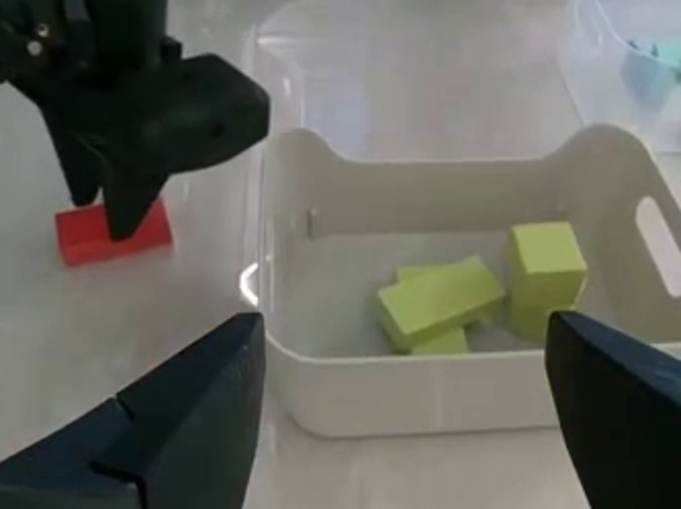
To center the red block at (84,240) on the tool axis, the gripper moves 0.162 m left and 0.077 m down.
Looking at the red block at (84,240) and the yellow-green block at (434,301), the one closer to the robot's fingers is the yellow-green block.
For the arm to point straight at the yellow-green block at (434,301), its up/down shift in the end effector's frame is 0.091 m down.
